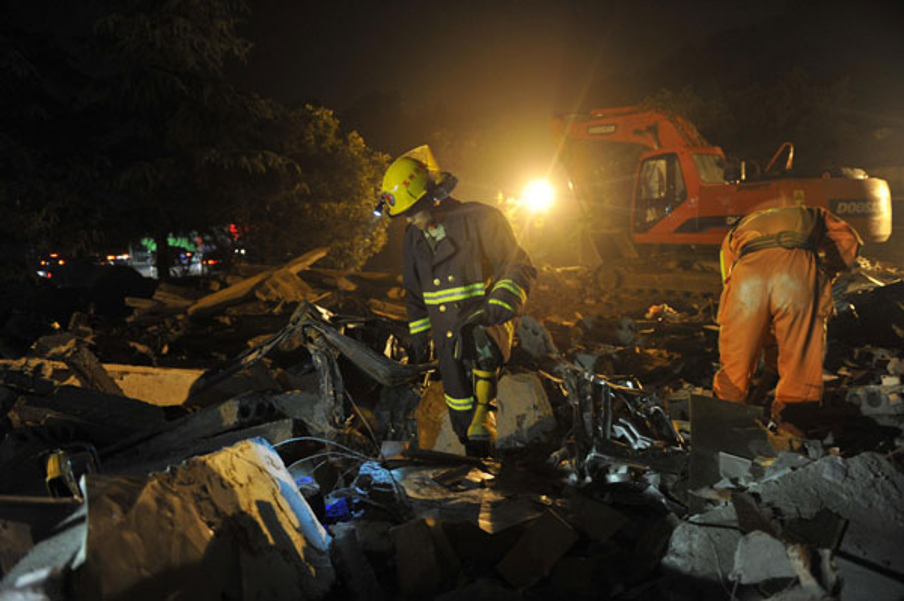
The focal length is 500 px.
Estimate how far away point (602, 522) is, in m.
2.32
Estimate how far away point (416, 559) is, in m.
2.06
